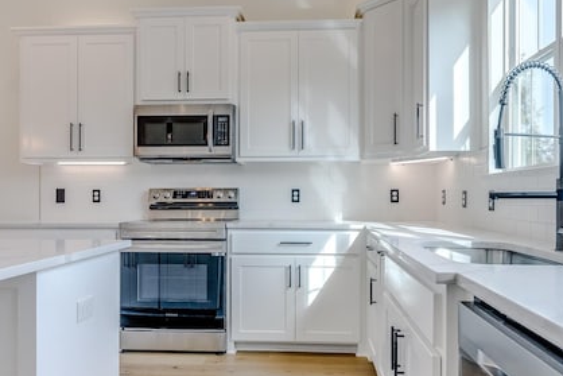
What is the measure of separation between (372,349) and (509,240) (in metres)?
1.29

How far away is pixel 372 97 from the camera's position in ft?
10.1

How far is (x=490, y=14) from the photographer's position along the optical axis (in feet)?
7.96

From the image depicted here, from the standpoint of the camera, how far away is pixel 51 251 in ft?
4.87

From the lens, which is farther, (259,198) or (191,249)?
(259,198)

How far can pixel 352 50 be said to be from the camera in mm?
3187

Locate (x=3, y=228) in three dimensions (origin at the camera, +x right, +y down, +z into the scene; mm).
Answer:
(-2049, 300, 3206)

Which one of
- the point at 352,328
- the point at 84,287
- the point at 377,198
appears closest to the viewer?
the point at 84,287

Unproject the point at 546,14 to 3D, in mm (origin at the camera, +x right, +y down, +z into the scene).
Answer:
(1238, -810, 1985)

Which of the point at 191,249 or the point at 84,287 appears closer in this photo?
the point at 84,287

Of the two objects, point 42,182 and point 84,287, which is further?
point 42,182

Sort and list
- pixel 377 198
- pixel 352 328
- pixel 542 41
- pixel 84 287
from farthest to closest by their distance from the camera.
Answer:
pixel 377 198 → pixel 352 328 → pixel 542 41 → pixel 84 287

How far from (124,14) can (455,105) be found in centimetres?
283

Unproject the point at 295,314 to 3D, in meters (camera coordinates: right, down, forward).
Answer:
(0.10, 0.88, 2.95)

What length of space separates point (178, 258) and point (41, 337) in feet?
5.44

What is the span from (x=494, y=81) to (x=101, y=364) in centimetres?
241

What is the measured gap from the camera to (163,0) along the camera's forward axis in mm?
3683

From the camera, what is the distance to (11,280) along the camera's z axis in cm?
134

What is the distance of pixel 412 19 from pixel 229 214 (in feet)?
6.42

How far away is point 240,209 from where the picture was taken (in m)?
3.56

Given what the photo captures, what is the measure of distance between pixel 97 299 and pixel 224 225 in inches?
53.2

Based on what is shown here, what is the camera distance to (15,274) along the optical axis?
1169 millimetres

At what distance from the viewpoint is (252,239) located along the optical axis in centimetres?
299
